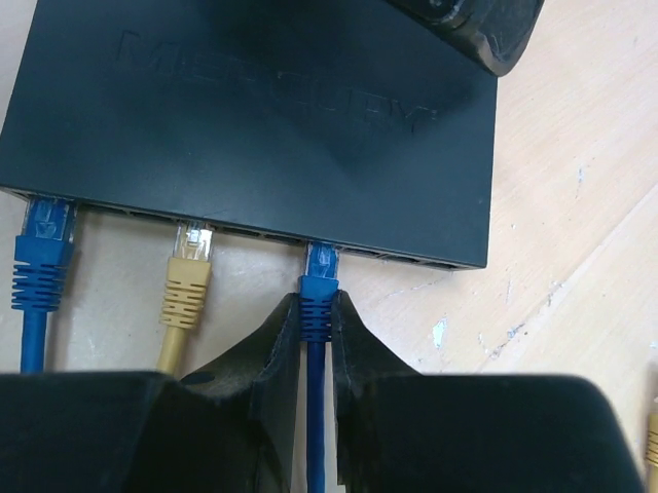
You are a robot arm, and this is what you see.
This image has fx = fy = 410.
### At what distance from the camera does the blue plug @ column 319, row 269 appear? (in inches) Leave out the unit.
5.6

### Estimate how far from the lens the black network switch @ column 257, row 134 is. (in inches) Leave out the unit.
5.3

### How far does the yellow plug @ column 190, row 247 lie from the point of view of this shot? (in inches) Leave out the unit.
5.4

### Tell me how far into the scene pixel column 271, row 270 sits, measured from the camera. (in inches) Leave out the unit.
6.0

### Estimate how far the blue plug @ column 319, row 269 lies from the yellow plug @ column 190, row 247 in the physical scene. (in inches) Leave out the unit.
1.7

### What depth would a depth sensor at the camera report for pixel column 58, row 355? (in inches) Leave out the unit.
5.2

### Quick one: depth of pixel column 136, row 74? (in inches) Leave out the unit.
5.1

